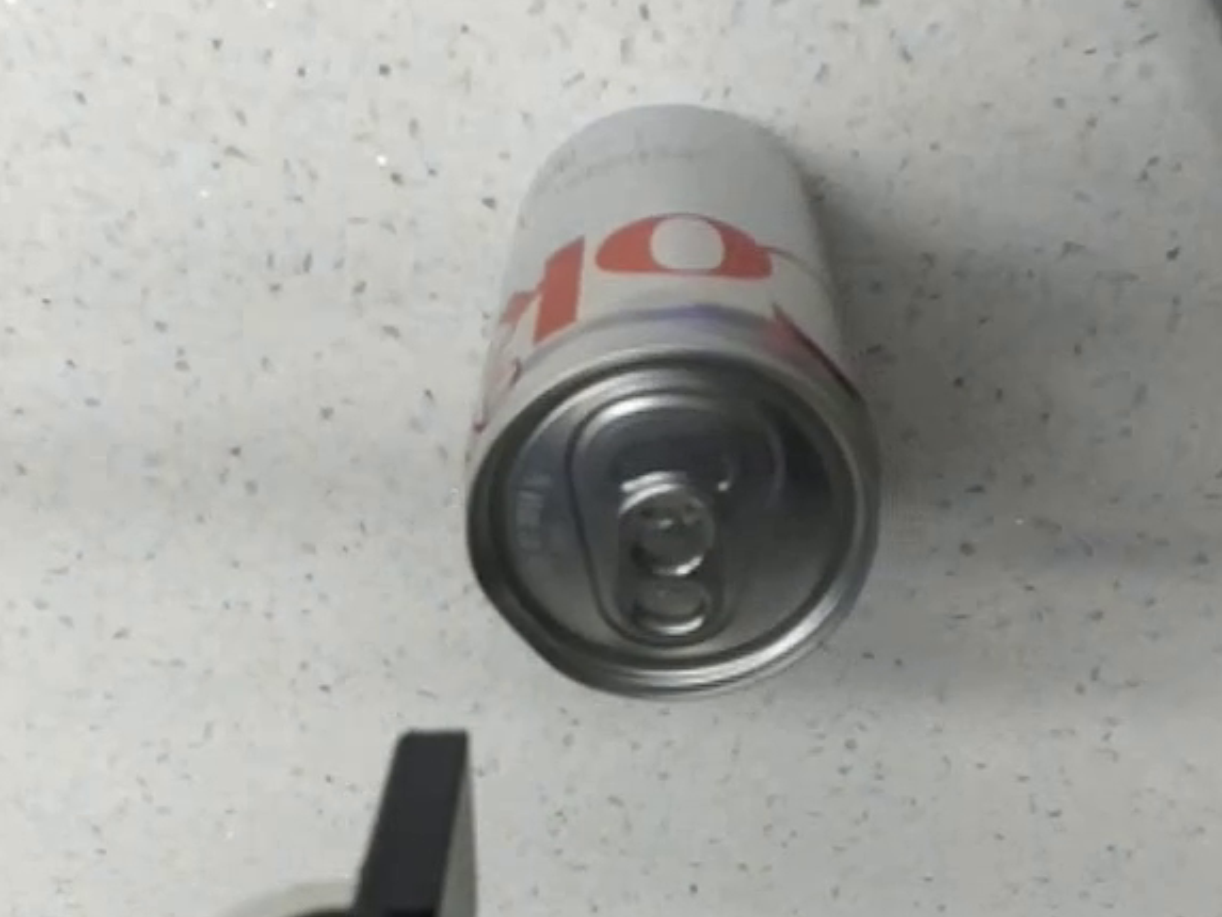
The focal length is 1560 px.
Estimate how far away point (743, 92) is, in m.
0.275
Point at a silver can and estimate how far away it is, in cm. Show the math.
Pixel: (674, 442)
Endpoints: (480, 401), (862, 401)
Size in pixels = 862 - 480 = 382 px
True size ~ 4.9 cm
Depth = focal length * true size / size in pixels = 1560 * 4.9 / 382 = 20.0 cm
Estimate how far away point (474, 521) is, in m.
0.206
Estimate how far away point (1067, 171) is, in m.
0.281
